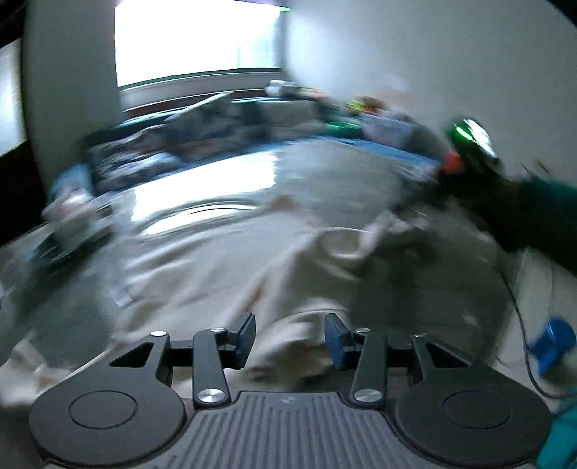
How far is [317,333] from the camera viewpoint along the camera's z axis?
20.9 cm

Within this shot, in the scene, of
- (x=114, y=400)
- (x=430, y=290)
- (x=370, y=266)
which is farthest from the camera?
(x=370, y=266)

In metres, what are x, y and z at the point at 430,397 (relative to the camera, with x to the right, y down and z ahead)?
(0.035, 0.036, 0.054)

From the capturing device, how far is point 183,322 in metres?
0.249

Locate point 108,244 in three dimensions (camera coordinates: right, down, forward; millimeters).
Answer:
(-295, -14, 361)

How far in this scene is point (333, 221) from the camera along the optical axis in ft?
1.339

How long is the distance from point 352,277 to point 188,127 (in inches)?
77.79

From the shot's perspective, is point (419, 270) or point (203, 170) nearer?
point (419, 270)

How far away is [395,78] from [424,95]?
339 mm

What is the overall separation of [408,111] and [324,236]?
92.40 inches

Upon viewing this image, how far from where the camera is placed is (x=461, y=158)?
26.9 centimetres

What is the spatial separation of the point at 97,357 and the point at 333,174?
0.557 metres

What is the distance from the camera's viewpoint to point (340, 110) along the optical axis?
243.3 centimetres

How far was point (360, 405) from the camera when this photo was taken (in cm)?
5.7

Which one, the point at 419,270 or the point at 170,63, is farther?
the point at 170,63

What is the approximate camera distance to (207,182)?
0.550 m

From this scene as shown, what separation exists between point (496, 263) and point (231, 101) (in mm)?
2193

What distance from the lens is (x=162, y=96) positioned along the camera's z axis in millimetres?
2127

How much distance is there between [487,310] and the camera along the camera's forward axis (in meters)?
0.252

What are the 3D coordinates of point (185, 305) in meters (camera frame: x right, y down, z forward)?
(-0.112, 0.055, 0.267)

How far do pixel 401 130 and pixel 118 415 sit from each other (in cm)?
236.6

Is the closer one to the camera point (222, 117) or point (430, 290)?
point (430, 290)

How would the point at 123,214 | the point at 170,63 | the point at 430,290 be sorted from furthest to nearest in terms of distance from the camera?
the point at 170,63 > the point at 123,214 > the point at 430,290
